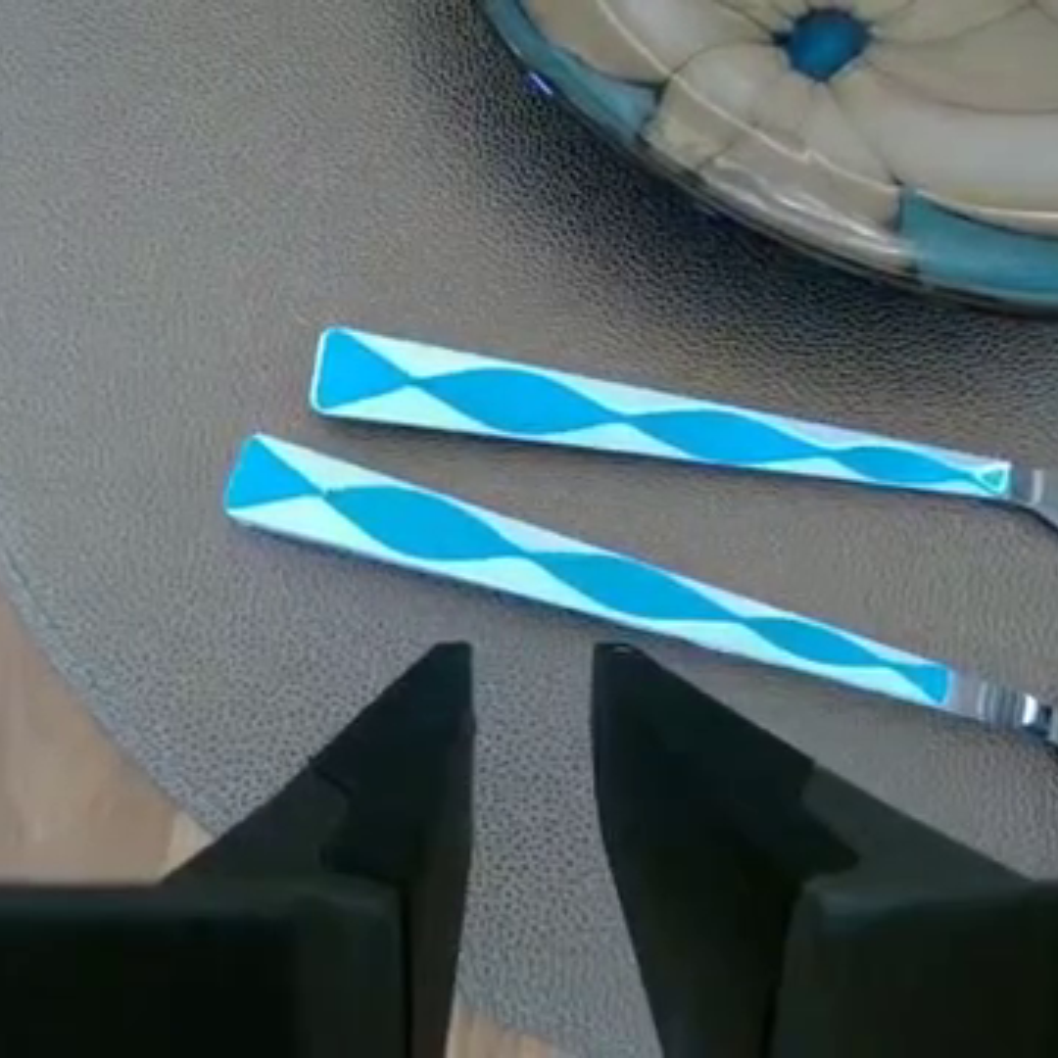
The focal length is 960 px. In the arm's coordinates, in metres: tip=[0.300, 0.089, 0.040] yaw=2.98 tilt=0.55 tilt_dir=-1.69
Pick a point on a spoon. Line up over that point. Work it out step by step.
Spoon: pixel (601, 574)
Where the gripper would land: (519, 696)
Gap right in the image ≈ 0.014 m
Gap up in the image ≈ 0.021 m
Image right, in the arm's axes = (cos(yaw), sin(yaw)) = (cos(2.98), sin(2.98)) = (-0.987, 0.161)
Image up, in the arm's axes = (-sin(yaw), cos(yaw)) = (-0.161, -0.987)
Move = gap right × image right + gap up × image up = 0.014 × (-0.987, 0.161) + 0.021 × (-0.161, -0.987) = (-0.017, -0.018) m
Goal = tip + move = (0.300, 0.089) + (-0.017, -0.018) = (0.283, 0.071) m
Length of the move = √((-0.017)² + (-0.018)²) = 0.025 m
Lined up to begin with (within 0.02 m)? 0.025 ≥ 0.02, so no
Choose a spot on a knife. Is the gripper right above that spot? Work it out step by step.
Knife: pixel (656, 427)
Where the gripper would land: (519, 696)
Gap right in the image ≈ 0.025 m
Gap up in the image ≈ 0.046 m
Image right, in the arm's axes = (cos(yaw), sin(yaw)) = (cos(2.98), sin(2.98)) = (-0.987, 0.161)
Image up, in the arm's axes = (-sin(yaw), cos(yaw)) = (-0.161, -0.987)
Move = gap right × image right + gap up × image up = 0.025 × (-0.987, 0.161) + 0.046 × (-0.161, -0.987) = (-0.032, -0.041) m
Goal = tip + move = (0.300, 0.089) + (-0.032, -0.041) = (0.268, 0.048) m
Length of the move = √((-0.032)² + (-0.041)²) = 0.052 m
Lined up (within 0.02 m)? 0.052 ≥ 0.02, so no
